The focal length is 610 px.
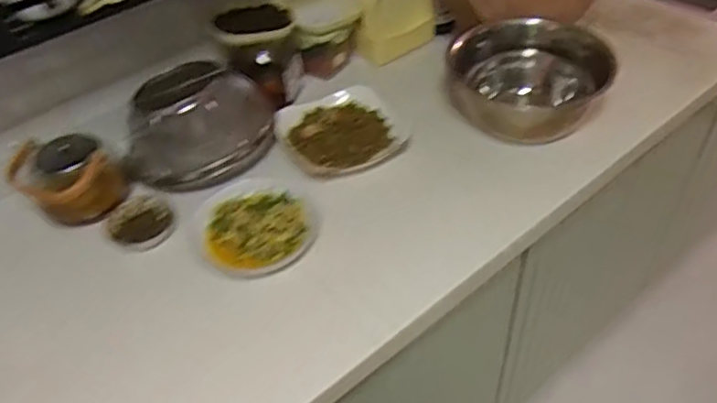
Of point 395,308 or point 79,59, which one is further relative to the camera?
point 79,59

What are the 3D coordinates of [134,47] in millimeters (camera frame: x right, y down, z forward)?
(-357, -246, 969)

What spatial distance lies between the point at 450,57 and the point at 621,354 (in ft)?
3.082

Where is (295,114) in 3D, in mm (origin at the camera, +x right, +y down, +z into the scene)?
(-104, -145, 1008)

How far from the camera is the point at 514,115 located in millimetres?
920

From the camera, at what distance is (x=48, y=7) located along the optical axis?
0.739 metres

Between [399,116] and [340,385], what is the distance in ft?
1.545

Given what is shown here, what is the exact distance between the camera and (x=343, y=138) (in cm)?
97.1

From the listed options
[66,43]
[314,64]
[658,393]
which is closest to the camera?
[66,43]

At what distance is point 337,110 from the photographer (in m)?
1.007

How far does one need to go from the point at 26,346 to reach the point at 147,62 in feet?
1.666

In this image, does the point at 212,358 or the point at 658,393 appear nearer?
the point at 212,358

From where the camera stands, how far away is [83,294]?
75.5 cm

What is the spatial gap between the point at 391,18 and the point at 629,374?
1039 millimetres

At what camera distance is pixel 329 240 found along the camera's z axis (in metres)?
0.817

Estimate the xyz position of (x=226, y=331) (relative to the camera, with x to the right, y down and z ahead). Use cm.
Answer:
(-16.4, 16.0, 75.2)

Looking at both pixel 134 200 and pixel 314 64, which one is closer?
pixel 134 200

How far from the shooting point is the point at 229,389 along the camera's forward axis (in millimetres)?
698

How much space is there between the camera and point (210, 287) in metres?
0.790

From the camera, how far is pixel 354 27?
3.522 feet

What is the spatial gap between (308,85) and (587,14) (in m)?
0.577

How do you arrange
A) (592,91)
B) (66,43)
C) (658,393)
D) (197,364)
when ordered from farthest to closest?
(658,393), (592,91), (66,43), (197,364)

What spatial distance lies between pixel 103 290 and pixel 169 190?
0.663 ft
